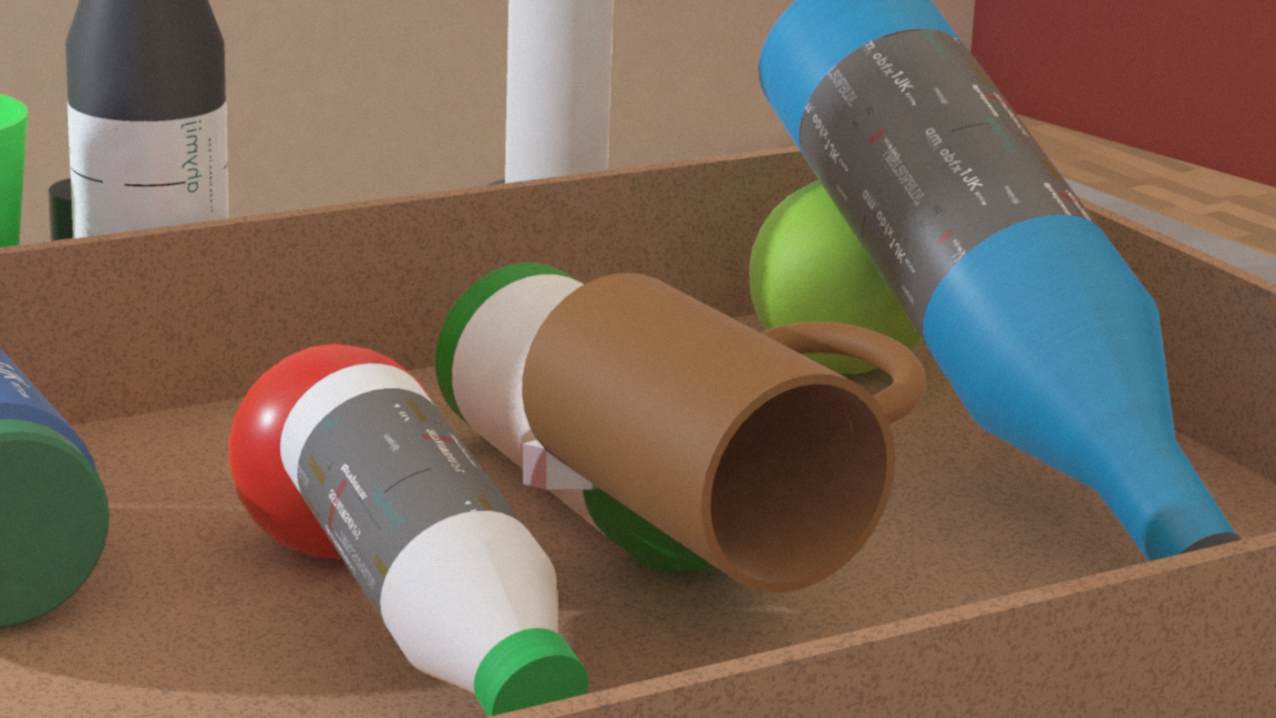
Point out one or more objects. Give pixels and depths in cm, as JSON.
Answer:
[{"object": "mug", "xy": [677, 404], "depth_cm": 74.2}]

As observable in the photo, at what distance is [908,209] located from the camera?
0.936m

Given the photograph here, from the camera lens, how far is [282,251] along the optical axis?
100.1cm

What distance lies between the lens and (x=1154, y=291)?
3.336 ft

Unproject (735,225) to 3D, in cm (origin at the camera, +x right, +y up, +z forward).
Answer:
(4.1, 5.7, 110.3)

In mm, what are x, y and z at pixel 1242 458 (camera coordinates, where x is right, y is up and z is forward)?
(231, -38, 986)

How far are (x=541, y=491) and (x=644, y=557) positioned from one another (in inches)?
3.39

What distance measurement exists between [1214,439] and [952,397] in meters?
0.106

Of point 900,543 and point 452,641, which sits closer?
point 452,641

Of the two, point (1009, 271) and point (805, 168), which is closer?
point (1009, 271)

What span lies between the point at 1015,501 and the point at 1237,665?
197 millimetres

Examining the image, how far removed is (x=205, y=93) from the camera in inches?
38.54

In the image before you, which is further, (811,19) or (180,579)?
(811,19)

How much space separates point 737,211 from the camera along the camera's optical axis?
43.37 inches

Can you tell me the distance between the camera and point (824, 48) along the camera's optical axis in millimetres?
988

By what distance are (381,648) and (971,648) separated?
0.211 meters

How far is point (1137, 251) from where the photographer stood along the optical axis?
102.2 cm

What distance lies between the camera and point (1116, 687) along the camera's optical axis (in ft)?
2.413
